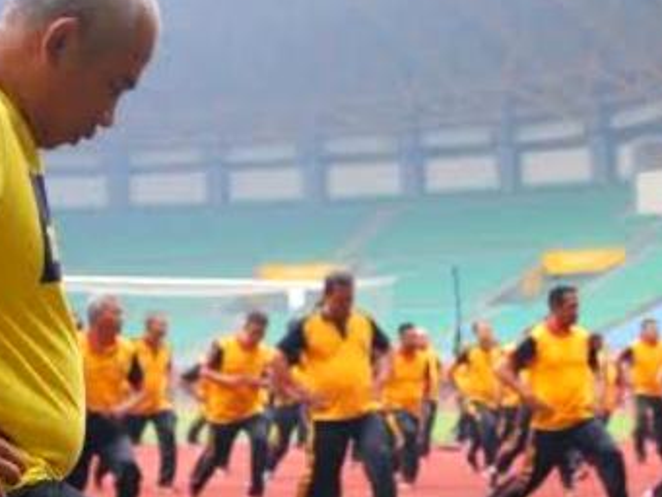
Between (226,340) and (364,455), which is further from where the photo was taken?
(226,340)

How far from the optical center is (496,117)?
2494 inches

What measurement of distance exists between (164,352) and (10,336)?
16183mm

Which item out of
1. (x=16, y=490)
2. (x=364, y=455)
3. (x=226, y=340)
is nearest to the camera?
(x=16, y=490)

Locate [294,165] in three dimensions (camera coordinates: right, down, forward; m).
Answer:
(-1.24, -2.75, 68.11)

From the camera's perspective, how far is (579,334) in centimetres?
1450

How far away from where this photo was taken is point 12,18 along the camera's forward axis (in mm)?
3072

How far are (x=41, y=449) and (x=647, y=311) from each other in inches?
1842

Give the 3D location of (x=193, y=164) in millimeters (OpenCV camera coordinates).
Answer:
(-4728, -2894, 69689)

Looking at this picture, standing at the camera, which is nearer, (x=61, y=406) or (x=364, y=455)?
(x=61, y=406)

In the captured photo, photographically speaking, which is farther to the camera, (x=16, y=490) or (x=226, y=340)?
(x=226, y=340)

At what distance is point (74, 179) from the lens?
231 ft

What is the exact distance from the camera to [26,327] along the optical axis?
3046 mm

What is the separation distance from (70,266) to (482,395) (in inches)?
1669

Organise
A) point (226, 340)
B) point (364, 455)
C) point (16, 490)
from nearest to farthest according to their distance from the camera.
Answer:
point (16, 490)
point (364, 455)
point (226, 340)

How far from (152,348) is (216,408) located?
2.93 feet

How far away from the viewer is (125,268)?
64.3 meters

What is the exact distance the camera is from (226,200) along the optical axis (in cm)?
6886

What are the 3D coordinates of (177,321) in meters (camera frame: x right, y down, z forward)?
(-4.32, 2.05, 57.01)

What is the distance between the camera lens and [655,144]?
5752cm

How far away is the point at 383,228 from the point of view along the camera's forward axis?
208 feet

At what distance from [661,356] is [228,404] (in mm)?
5433

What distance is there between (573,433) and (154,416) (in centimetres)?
600
